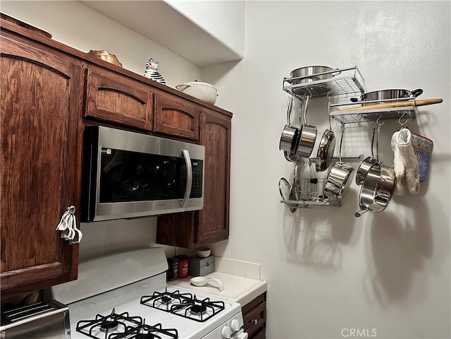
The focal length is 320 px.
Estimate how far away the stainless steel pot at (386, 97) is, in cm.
161.7
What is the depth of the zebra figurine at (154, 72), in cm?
171.8
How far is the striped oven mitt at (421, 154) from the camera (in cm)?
160.8
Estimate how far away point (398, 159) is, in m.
1.52
